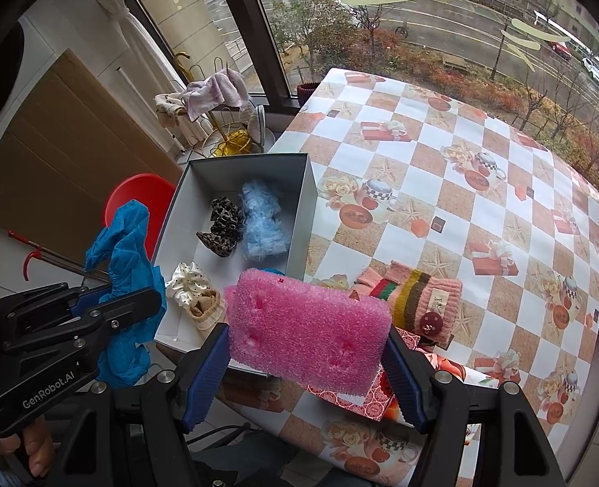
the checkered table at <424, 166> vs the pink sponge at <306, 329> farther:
The checkered table
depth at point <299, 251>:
0.326 metres
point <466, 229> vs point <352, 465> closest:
Point <352, 465>
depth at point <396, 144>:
0.420 metres
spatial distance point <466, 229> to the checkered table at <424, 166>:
0.135 metres
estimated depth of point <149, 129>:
1.089 metres
